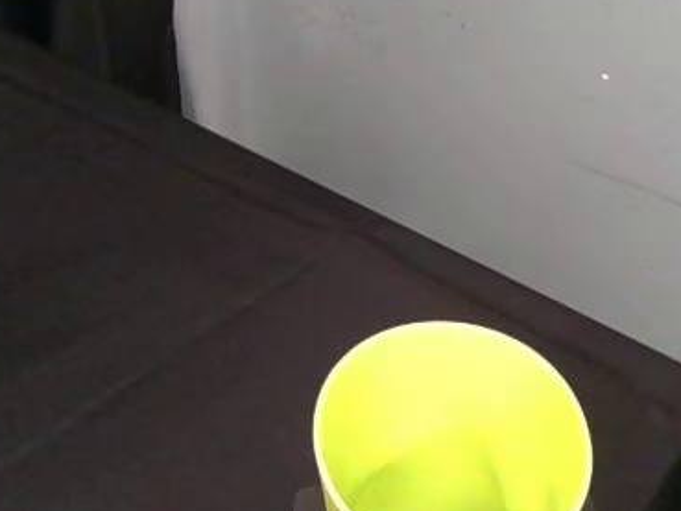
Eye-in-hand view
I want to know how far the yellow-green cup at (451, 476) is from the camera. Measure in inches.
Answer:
Approx. 7.2 in.
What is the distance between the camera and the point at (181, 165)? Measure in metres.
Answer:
Approx. 0.562 m.
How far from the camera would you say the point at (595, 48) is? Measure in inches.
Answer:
Approx. 24.4 in.
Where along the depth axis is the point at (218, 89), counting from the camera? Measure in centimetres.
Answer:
Approx. 102.7 cm.
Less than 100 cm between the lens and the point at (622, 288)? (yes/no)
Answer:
Yes.
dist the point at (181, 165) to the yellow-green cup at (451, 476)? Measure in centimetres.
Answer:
Approx. 42.6 cm.
